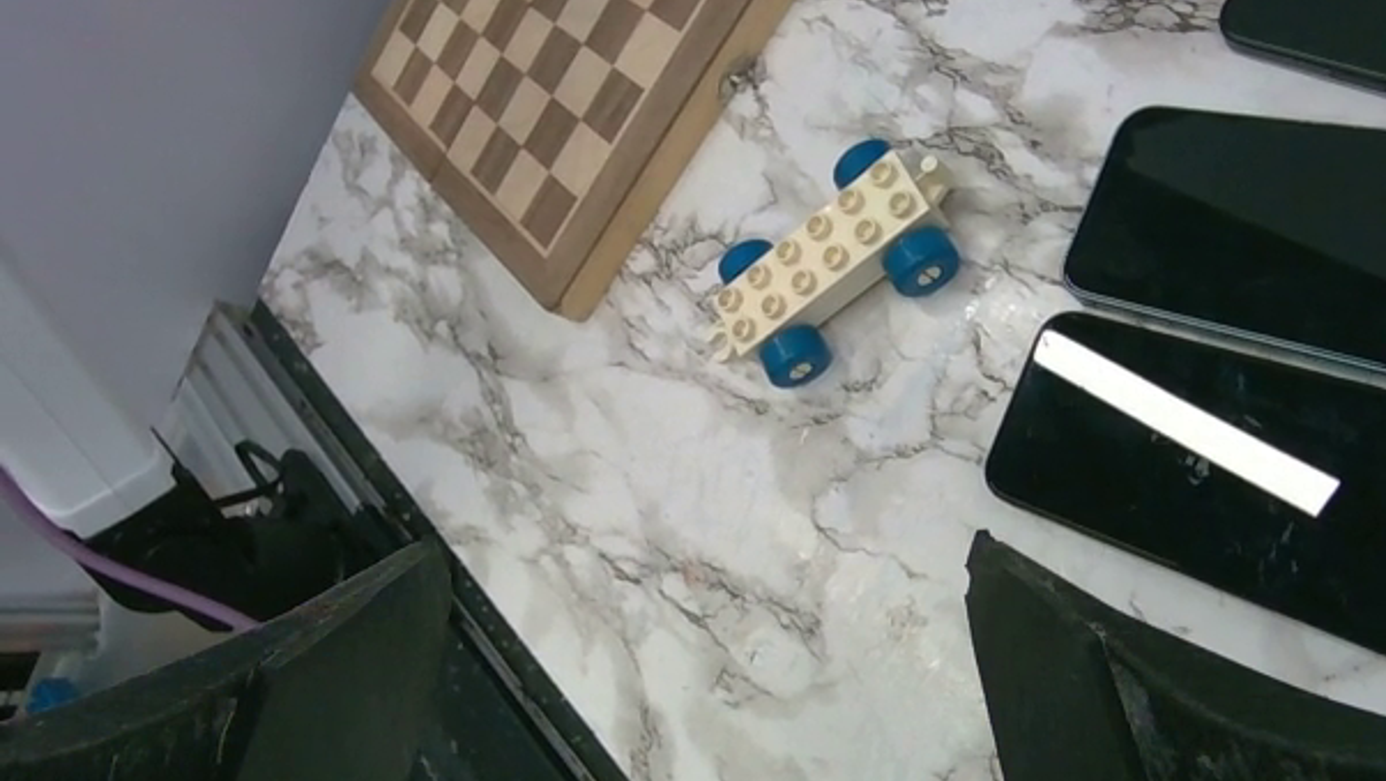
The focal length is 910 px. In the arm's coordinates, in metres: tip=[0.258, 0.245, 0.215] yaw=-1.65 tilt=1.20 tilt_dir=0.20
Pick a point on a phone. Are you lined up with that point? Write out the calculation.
Phone: pixel (1301, 491)
Spot straight below the gripper: (1056, 609)
Gap right in the image ≈ 0.078 m
Gap up in the image ≈ 0.030 m
Image right, in the arm's axes = (cos(yaw), sin(yaw)) = (cos(-1.65), sin(-1.65)) = (-0.079, -0.997)
Image up, in the arm's axes = (-sin(yaw), cos(yaw)) = (0.997, -0.079)
Move = gap right × image right + gap up × image up = 0.078 × (-0.079, -0.997) + 0.030 × (0.997, -0.079) = (0.024, -0.080) m
New position = tip + move = (0.258, 0.245) + (0.024, -0.080) = (0.282, 0.165) m
Length of the move = √(0.024² + (-0.080)²) = 0.084 m
Lined up (within 0.02 m)? 0.084 ≥ 0.02, so no
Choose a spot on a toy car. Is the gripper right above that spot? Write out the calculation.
Toy car: pixel (878, 229)
Spot straight below the gripper: (1056, 609)
Gap right in the image ≈ -0.043 m
Gap up in the image ≈ 0.141 m
Image right, in the arm's axes = (cos(yaw), sin(yaw)) = (cos(-1.65), sin(-1.65)) = (-0.079, -0.997)
Image up, in the arm's axes = (-sin(yaw), cos(yaw)) = (0.997, -0.079)
Move = gap right × image right + gap up × image up = -0.043 × (-0.079, -0.997) + 0.141 × (0.997, -0.079) = (0.144, 0.032) m
New position = tip + move = (0.258, 0.245) + (0.144, 0.032) = (0.402, 0.277) m
Length of the move = √(0.144² + 0.032²) = 0.148 m
Lined up (within 0.02 m)? 0.148 ≥ 0.02, so no
